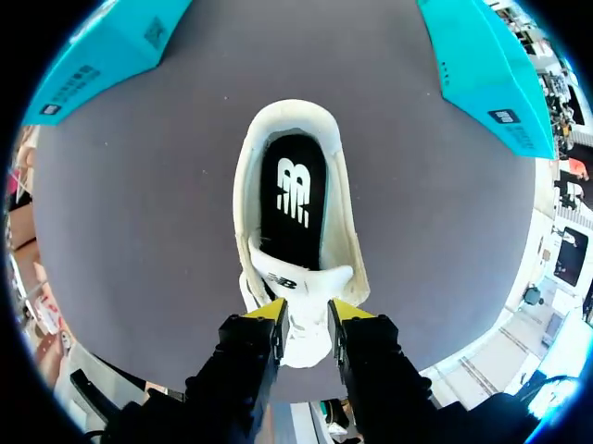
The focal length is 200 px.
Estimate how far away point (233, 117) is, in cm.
17.2
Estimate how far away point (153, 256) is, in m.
0.19
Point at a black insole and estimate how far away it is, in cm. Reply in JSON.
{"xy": [293, 164], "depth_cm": 15.7}
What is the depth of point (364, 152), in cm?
20.5
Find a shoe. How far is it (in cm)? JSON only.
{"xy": [297, 240], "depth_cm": 17.7}
